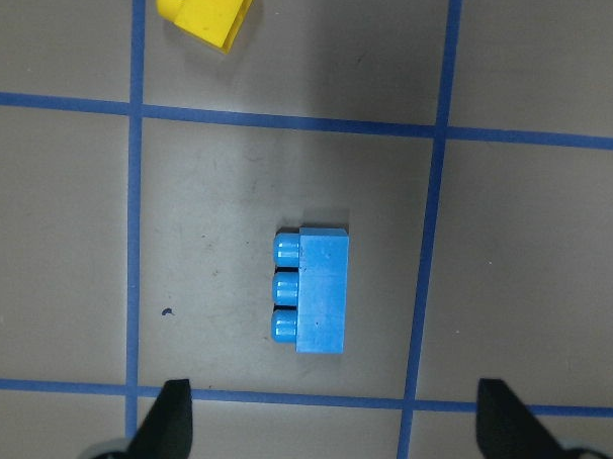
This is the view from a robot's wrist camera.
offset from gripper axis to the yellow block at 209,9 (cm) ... 8 left; 18 up
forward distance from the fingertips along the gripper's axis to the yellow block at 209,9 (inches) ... 7
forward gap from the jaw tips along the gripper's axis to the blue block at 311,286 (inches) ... 8
